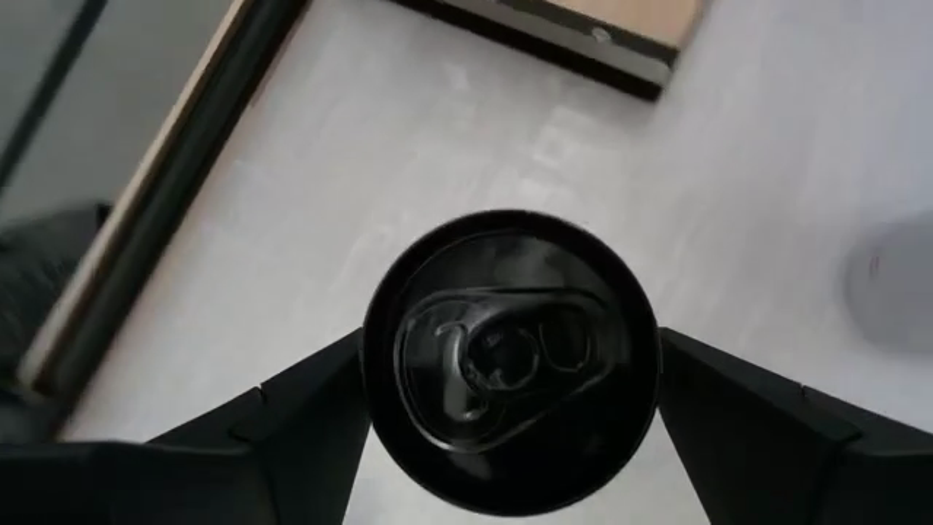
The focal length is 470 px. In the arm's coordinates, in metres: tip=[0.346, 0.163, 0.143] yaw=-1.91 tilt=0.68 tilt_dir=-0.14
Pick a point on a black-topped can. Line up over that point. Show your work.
Black-topped can: at (509, 346)
Going straight down, the gripper lands at: (514, 350)
Offset right in the image ~ 0.000 m
Offset up in the image ~ 0.000 m
Image right, in the arm's axes = (cos(yaw), sin(yaw)) = (cos(-1.91), sin(-1.91)) = (-0.333, -0.943)
Image up, in the arm's axes = (-sin(yaw), cos(yaw)) = (0.943, -0.333)
Move = offset right * image right + offset up * image up = 0.000 * (-0.333, -0.943) + 0.000 * (0.943, -0.333) = (0.000, 0.000) m
Goal = tip + move = (0.346, 0.163) + (0.000, 0.000) = (0.346, 0.163) m
Length of the move = sqrt(0.000**2 + 0.000**2) = 0.000 m
Lined up before moving (within 0.02 m)? 0.000 < 0.02, so yes
